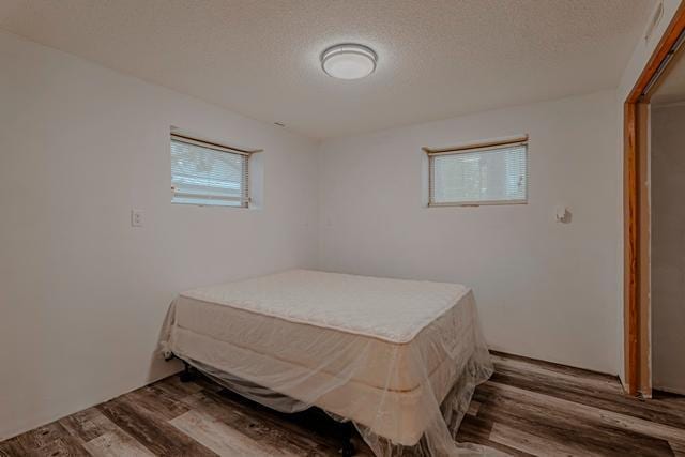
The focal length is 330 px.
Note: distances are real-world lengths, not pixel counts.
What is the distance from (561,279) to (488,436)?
154 centimetres

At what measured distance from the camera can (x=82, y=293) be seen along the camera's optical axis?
6.91 feet

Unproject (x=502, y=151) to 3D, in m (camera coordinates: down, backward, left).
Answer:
(-0.73, -3.11, -1.51)

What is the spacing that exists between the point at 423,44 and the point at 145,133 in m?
2.01

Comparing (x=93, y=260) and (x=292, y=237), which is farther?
(x=292, y=237)

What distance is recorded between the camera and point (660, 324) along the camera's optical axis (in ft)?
7.86

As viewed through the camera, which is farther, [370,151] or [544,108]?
[370,151]

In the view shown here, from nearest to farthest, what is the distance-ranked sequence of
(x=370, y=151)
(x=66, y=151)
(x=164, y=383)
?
(x=66, y=151) → (x=164, y=383) → (x=370, y=151)

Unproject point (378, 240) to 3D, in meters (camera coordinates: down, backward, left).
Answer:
(0.13, -3.68, -0.40)

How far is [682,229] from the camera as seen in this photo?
2328mm

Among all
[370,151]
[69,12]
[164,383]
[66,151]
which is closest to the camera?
[69,12]

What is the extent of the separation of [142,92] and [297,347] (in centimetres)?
211

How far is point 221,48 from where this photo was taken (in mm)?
1973

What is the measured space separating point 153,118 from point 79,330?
1536 millimetres

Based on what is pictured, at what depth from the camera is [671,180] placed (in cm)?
235

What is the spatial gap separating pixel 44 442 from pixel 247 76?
8.20 feet

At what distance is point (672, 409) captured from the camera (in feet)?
6.90

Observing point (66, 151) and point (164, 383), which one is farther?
point (164, 383)

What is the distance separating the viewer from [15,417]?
6.08 ft

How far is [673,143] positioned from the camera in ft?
7.68

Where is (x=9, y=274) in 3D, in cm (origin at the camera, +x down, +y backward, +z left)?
(26, -183, 185)

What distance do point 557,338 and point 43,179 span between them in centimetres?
388

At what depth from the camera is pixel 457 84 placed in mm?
2453
